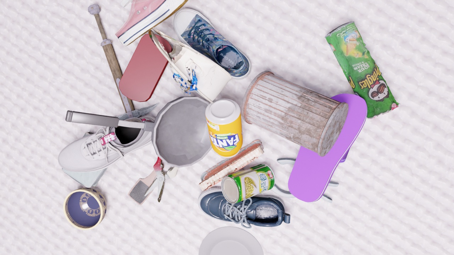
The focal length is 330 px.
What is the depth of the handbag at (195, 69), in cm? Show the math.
Opposite edges: (148, 34), (225, 85)
True size across the line of sight ~ 20.6 cm
Size in the image = sqrt((225 - 148)**2 + (85 - 34)**2) = 92 px
Distance = focal length * true size / size in the image = 330 * 20.6 / 92 = 73.9 cm
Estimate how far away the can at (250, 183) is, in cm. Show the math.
Opposite edges: (222, 193), (273, 172)
True size across the line of sight ~ 13.2 cm
Size in the image = sqrt((273 - 222)**2 + (193 - 172)**2) = 55 px
Distance = focal length * true size / size in the image = 330 * 13.2 / 55 = 79.2 cm
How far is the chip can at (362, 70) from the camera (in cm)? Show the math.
Opposite edges: (338, 26), (385, 112)
True size across the line of sight ~ 22.5 cm
Size in the image = sqrt((385 - 338)**2 + (112 - 26)**2) = 98 px
Distance = focal length * true size / size in the image = 330 * 22.5 / 98 = 75.8 cm
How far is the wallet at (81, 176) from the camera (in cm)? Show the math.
Opposite edges: (92, 132), (66, 174)
True size across the line of sight ~ 13.3 cm
Size in the image = sqrt((92 - 66)**2 + (174 - 132)**2) = 49 px
Distance = focal length * true size / size in the image = 330 * 13.3 / 49 = 89.6 cm
